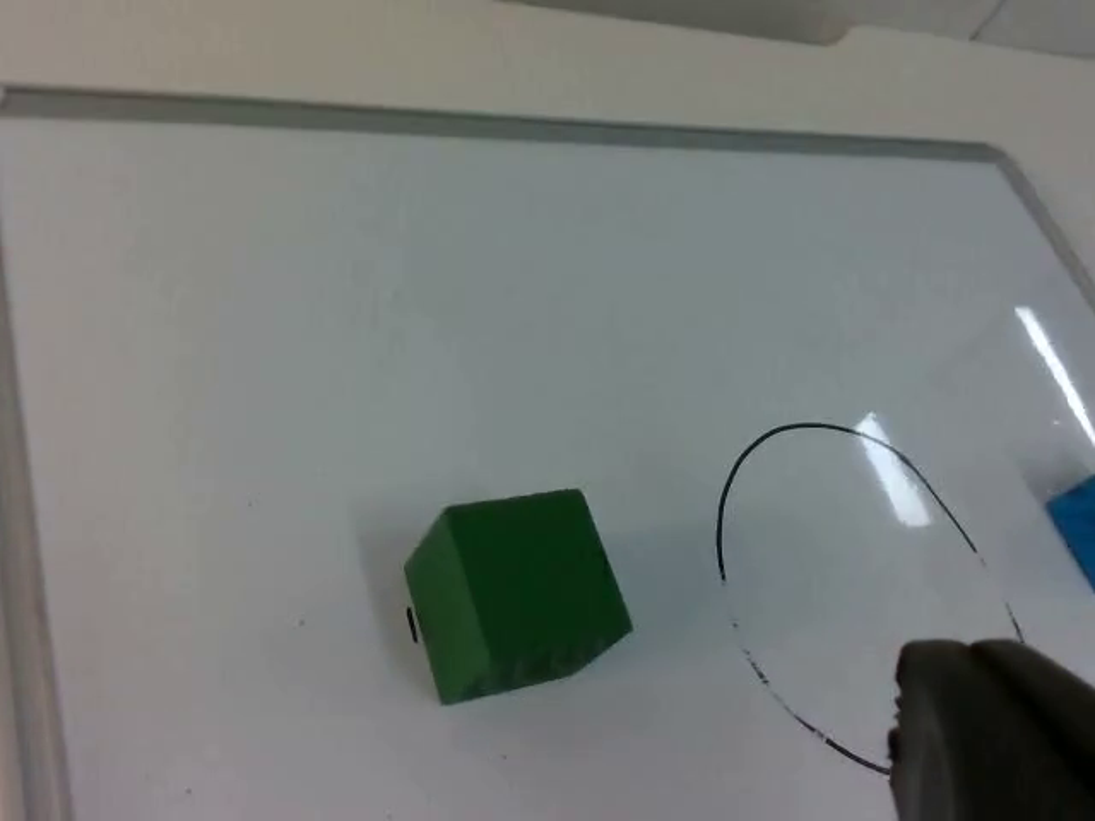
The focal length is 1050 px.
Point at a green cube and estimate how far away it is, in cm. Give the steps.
Location: (517, 590)
Edges: (489, 501), (535, 684)
Size in pixels = sqrt((535 - 489)^2 + (684 - 501)^2) = 189 px
Physical size: about 6.1 cm
Depth = focal length * physical size / size in pixels = 1050 * 6.1 / 189 = 33.9 cm
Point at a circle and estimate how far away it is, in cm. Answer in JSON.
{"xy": [854, 590], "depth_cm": 43.1}
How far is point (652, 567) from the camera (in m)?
0.401
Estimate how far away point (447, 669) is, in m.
0.332
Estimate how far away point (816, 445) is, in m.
0.467
